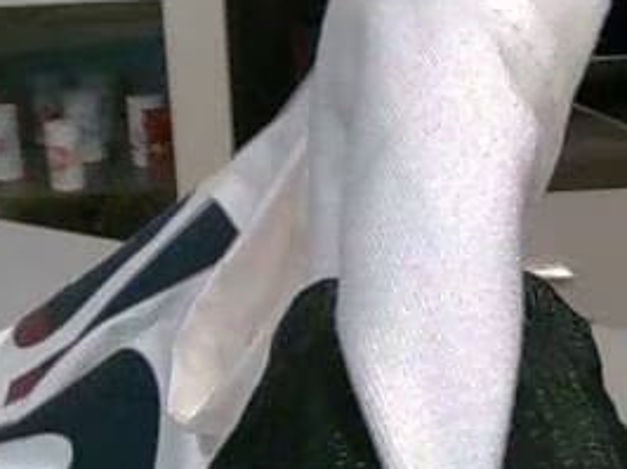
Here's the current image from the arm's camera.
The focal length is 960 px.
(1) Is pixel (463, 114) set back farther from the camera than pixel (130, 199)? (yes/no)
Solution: no
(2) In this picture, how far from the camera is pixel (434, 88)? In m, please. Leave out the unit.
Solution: 0.08
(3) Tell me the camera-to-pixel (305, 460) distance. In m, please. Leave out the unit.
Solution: 0.06
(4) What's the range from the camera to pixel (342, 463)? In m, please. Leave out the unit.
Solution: 0.06
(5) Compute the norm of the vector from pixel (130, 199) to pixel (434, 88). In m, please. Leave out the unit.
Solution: 1.01
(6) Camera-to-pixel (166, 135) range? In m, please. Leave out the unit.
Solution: 1.06
